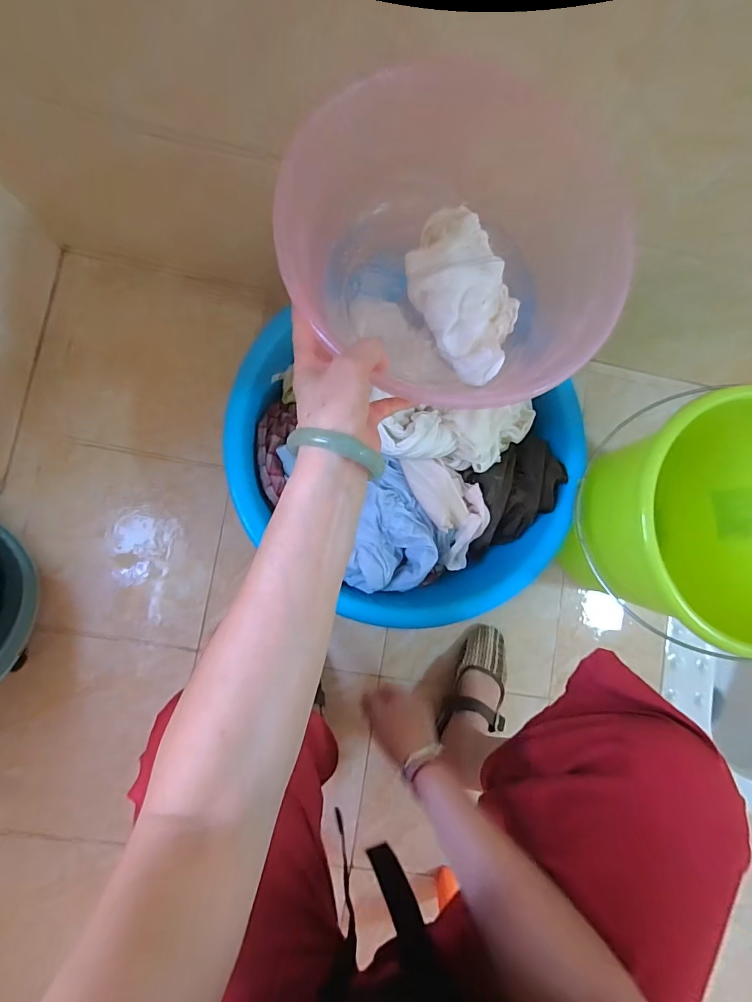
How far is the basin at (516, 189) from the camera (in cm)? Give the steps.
Endpoints: (273, 235), (635, 235)
Actual size ≈ 32.9 cm
Apparent size = 635 - 273 = 362 px
Focal length ≈ 450 px
Depth = focal length · actual size / apparent size = 450 · 32.9 / 362 = 40.9 cm
